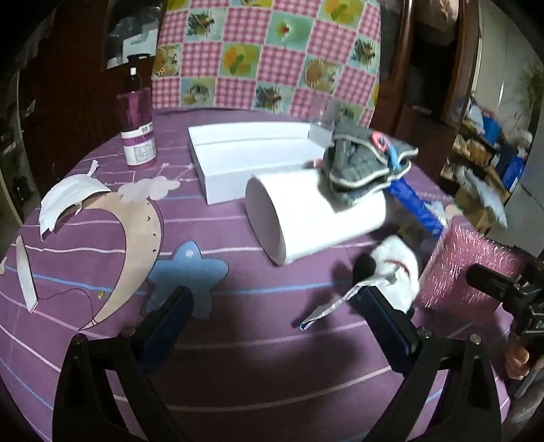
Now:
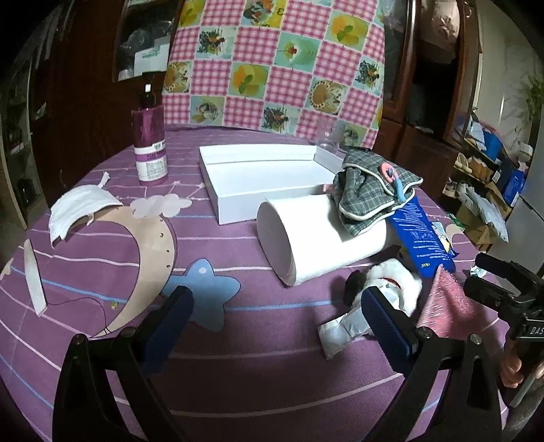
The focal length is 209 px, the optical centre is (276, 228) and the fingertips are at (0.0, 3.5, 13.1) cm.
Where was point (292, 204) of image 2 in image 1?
[280, 179]
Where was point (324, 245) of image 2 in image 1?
[316, 220]
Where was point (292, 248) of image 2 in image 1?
[280, 224]
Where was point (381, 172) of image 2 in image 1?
[373, 142]
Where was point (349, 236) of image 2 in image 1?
[343, 207]
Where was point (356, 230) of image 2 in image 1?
[350, 199]
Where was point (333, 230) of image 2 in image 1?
[324, 202]
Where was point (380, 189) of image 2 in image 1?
[372, 157]
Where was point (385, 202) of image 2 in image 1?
[378, 169]
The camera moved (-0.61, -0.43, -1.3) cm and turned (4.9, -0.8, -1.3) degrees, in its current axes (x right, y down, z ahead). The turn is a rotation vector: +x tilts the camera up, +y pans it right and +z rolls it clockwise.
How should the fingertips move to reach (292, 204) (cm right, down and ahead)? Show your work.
Match in image 1: (280, 179)
Lens distortion: small
With the camera's turn undone = (280, 179) rotated by (-4.9, 0.8, 1.3) degrees = (284, 198)
Parallax in x = 284 - 292 = -8 px, too small to triangulate
Estimated depth ≈ 17.8 cm
Right of the camera = (x - centre x) × depth / focal length = (292 - 276) × 17.8 / 209 = 1.4 cm
Down from the camera = (y - centre y) × depth / focal length = (204 - 228) × 17.8 / 209 = -2.0 cm
From the fingertips = (right, down, depth) - fingertips = (1.4, -2.0, 17.8) - (0.0, 3.5, 13.1) = (1.4, -5.5, 4.7) cm
If I closed now, would that point be between the fingertips? no
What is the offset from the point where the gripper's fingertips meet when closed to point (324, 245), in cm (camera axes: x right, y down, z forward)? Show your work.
Match in image 1: (316, 220)
Lens distortion: small
With the camera's turn undone = (316, 220) rotated by (-4.9, 0.8, 1.3) degrees = (319, 239)
Parallax in y = 239 - 245 = -6 px, too small to triangulate
Estimated depth ≈ 16.7 cm
Right of the camera = (x - centre x) × depth / focal length = (324 - 276) × 16.7 / 209 = 3.8 cm
Down from the camera = (y - centre y) × depth / focal length = (245 - 228) × 16.7 / 209 = 1.4 cm
From the fingertips = (right, down, depth) - fingertips = (3.8, 1.4, 16.7) - (0.0, 3.5, 13.1) = (3.8, -2.1, 3.6) cm
If I closed now, would that point be between the fingertips? no
